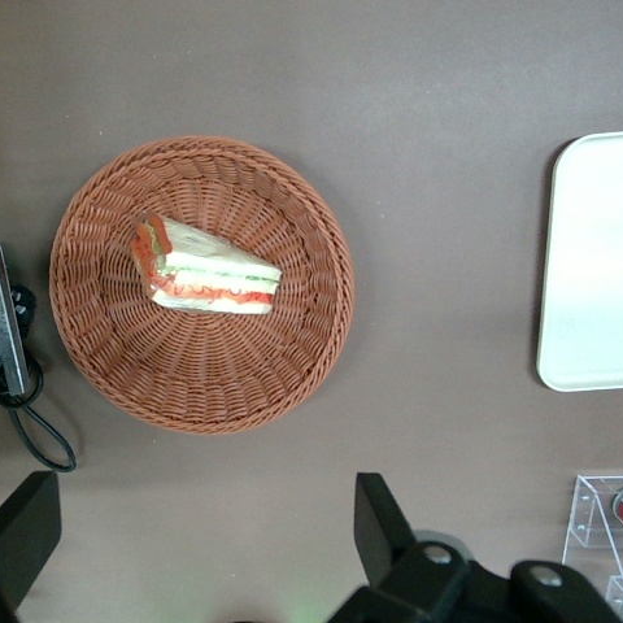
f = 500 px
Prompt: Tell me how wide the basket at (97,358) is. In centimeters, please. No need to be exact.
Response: approximately 29cm

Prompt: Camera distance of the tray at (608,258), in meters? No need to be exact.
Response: approximately 0.51m

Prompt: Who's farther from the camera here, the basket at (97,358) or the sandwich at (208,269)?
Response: the basket

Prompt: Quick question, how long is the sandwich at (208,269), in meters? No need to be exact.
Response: approximately 0.14m

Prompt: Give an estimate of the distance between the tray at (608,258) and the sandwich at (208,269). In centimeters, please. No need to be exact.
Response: approximately 41cm

